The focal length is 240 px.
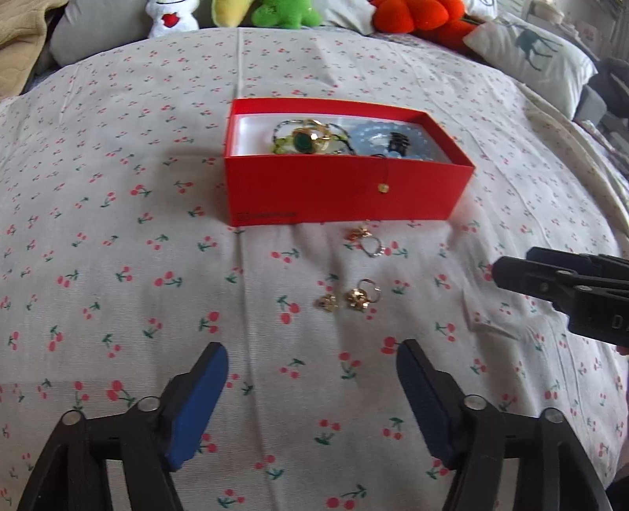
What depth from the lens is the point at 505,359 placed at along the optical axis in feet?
0.483

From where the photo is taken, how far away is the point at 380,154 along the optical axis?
0.648 feet

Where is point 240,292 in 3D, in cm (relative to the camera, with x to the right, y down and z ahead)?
(-4.4, 1.7, 16.7)

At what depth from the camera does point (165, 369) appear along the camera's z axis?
134mm

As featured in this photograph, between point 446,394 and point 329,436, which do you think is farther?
point 329,436

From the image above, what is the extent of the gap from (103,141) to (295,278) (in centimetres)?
27.4

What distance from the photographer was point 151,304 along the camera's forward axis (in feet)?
0.502

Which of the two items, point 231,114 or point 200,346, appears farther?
point 231,114

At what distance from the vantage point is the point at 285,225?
206 mm

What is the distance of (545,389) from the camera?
0.445 ft

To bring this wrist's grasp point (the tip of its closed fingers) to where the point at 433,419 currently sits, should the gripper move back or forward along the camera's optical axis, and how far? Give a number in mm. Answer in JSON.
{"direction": "back", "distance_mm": 58}

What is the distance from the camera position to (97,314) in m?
0.141

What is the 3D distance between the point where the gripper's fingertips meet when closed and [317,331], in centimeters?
2.9

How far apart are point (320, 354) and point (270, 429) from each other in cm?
4.9

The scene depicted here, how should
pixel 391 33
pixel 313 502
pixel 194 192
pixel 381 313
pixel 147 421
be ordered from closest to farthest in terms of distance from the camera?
pixel 147 421 → pixel 313 502 → pixel 381 313 → pixel 194 192 → pixel 391 33

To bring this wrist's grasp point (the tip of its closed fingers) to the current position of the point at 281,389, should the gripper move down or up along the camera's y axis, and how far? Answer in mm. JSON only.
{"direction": "down", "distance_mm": 28}

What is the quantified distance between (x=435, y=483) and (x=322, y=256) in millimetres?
155

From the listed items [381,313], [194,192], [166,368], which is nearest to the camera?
[166,368]

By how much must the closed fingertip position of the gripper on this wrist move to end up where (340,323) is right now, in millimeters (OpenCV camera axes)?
(15, 0, 35)

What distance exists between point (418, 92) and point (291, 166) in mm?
370

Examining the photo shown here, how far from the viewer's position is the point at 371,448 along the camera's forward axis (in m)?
0.118

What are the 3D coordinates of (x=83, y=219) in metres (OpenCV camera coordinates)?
(-0.186, -0.035, 0.175)

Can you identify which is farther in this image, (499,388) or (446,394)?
(499,388)

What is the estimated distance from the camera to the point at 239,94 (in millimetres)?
299

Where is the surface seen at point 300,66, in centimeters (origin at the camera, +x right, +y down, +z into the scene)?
(-2.2, -29.7, 36.1)

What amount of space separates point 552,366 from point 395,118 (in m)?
0.250

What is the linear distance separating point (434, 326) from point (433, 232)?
0.282 feet
